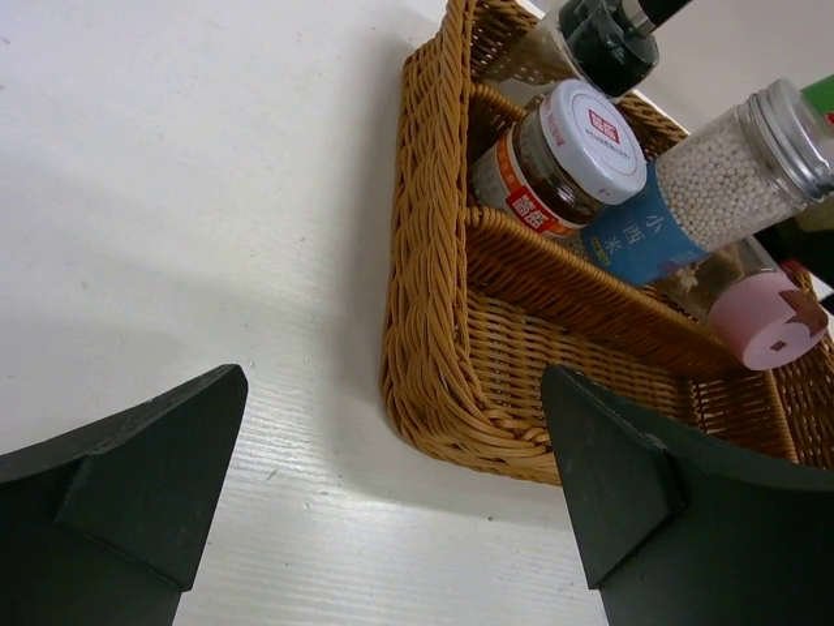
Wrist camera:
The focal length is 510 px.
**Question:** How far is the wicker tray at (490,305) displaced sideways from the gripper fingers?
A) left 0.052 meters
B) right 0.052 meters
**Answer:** B

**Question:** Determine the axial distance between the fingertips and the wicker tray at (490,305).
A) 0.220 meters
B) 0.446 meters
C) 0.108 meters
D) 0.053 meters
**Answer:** C

